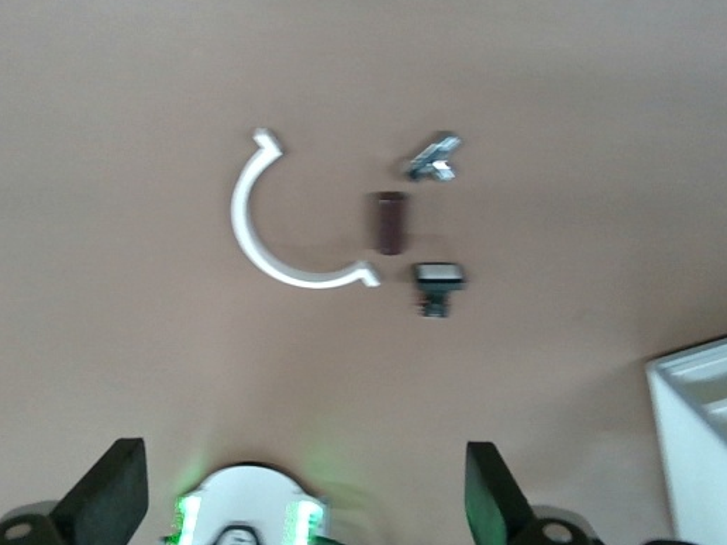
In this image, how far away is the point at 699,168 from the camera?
56.9cm

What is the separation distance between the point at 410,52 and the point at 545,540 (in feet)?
1.564

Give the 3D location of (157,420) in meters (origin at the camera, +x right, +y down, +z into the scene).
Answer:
(-0.264, 0.189, 0.687)

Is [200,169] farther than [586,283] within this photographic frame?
No

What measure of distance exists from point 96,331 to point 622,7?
64.1 centimetres

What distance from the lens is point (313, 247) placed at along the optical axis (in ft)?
1.936

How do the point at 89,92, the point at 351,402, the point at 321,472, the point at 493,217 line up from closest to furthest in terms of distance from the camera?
the point at 89,92 → the point at 493,217 → the point at 351,402 → the point at 321,472

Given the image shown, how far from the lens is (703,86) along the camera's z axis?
533 millimetres

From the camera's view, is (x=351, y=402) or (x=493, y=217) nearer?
(x=493, y=217)

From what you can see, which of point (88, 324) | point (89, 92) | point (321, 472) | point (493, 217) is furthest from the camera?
point (321, 472)

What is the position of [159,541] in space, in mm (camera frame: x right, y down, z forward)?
(-298, 394, 785)

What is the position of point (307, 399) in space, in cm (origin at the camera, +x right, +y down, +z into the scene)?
(-7.0, 15.8, 68.0)

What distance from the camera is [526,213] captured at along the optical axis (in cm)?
58.3

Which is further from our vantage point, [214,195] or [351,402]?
[351,402]

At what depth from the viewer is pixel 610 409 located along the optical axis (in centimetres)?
70.3

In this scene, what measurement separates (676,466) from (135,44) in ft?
2.536

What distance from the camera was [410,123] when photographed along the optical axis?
536mm

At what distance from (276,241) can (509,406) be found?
359mm

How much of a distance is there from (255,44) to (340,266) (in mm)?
241

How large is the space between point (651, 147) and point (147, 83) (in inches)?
19.73

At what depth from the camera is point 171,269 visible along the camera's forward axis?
595 millimetres

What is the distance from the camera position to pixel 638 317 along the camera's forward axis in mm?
646

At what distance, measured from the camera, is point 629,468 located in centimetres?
75.0
